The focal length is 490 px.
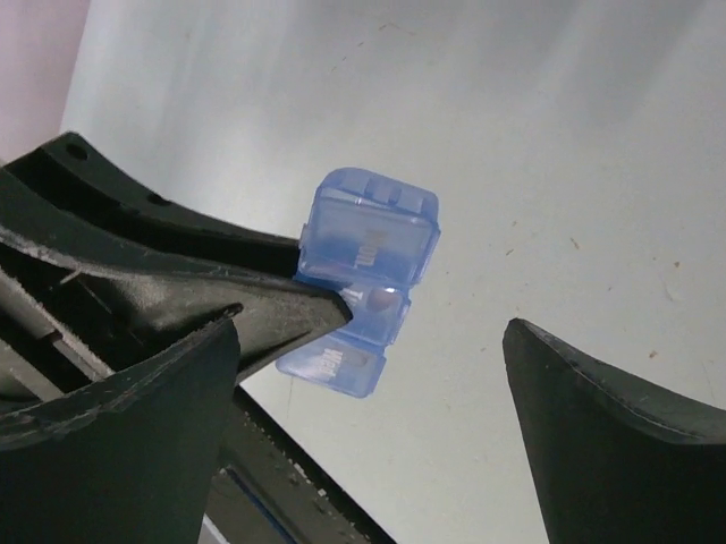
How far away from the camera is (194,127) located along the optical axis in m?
0.440

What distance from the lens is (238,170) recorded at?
0.412 m

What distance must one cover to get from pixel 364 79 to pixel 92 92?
0.352m

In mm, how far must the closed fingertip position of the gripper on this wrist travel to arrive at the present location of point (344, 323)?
19

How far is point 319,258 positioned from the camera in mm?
159

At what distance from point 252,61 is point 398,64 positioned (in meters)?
0.139

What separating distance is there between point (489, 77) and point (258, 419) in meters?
0.318

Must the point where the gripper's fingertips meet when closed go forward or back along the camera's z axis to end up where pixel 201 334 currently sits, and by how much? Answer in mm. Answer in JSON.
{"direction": "back", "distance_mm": 20}

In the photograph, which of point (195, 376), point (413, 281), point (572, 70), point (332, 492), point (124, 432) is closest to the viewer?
point (124, 432)

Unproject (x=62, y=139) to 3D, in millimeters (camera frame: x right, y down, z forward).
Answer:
(-110, -48, 179)

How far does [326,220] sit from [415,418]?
220 mm

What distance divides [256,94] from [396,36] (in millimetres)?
130

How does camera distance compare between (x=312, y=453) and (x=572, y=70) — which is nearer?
(x=572, y=70)

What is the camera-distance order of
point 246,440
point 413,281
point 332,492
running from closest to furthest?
point 413,281, point 332,492, point 246,440

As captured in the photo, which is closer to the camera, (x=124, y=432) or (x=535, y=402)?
(x=124, y=432)

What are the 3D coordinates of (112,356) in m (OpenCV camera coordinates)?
(-0.085, 0.029, 0.166)

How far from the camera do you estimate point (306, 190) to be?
0.374 m

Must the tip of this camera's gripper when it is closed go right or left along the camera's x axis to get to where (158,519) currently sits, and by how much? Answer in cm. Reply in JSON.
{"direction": "left", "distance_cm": 4.3}

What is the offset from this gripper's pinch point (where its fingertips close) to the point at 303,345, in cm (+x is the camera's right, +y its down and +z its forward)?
(-2.3, 0.8, 2.3)

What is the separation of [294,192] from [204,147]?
4.44 inches

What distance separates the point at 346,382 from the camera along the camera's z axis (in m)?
0.184

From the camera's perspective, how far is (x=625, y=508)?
7.8 cm

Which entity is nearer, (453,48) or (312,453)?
(453,48)

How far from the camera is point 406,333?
33.3 cm

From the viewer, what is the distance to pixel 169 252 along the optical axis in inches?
7.08

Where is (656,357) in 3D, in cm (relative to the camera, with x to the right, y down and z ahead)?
(15.5, 4.5, 25.2)

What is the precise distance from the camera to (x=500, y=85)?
0.290 metres
